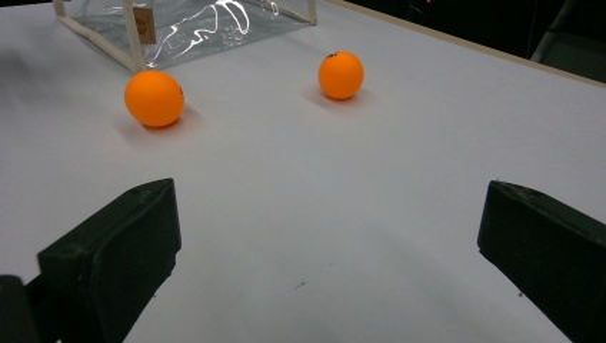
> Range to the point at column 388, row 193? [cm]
20.0
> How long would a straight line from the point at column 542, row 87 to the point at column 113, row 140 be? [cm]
40.8
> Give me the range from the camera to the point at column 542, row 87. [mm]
326
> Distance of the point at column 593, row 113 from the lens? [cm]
29.2
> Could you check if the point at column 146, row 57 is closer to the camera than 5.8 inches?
no
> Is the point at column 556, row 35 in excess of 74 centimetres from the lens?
yes
